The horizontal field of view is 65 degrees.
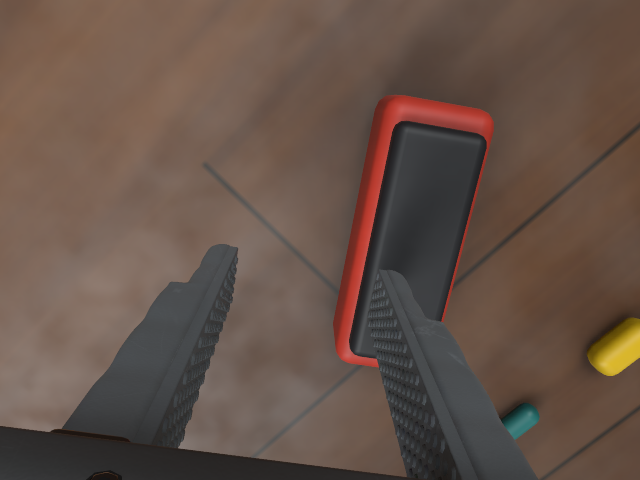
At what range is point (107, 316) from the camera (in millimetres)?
278

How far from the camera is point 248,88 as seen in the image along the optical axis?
0.246 meters

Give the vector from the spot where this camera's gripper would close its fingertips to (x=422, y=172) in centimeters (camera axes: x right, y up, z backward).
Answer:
(4.9, 4.7, -0.4)

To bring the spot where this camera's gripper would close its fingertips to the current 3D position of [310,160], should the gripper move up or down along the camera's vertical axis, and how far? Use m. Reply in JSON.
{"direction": "up", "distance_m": 0.059}

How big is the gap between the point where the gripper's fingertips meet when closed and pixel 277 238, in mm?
65

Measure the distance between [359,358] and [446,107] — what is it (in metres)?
0.123

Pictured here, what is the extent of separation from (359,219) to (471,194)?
0.168ft

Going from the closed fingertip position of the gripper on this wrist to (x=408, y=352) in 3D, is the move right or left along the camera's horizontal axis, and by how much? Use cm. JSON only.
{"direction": "right", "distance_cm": 3.1}

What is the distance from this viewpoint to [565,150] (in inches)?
10.16

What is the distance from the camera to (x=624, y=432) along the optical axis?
0.308 metres

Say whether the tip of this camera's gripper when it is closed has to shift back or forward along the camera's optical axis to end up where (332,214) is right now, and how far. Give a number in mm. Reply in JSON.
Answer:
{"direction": "forward", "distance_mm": 57}

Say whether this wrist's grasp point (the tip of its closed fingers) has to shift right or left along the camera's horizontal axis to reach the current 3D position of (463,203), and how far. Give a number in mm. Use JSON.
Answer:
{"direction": "right", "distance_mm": 68}

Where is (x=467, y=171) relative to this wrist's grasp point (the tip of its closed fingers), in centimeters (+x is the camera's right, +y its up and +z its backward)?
(6.8, 4.7, -0.4)

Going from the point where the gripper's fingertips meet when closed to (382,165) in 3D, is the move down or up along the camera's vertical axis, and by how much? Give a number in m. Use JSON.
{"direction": "up", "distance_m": 0.051}

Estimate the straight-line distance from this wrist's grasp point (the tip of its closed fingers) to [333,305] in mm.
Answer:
75

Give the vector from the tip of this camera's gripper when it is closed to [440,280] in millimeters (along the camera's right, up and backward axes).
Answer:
(60, 0, -18)

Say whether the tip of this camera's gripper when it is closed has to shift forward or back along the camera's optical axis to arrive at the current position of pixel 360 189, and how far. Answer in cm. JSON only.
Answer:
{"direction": "forward", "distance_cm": 4.1}

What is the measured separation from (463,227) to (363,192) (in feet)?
0.158

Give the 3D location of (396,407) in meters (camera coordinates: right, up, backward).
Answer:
(0.022, -0.048, -0.146)

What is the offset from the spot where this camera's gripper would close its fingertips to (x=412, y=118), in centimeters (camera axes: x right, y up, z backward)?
(4.5, 7.0, -0.5)
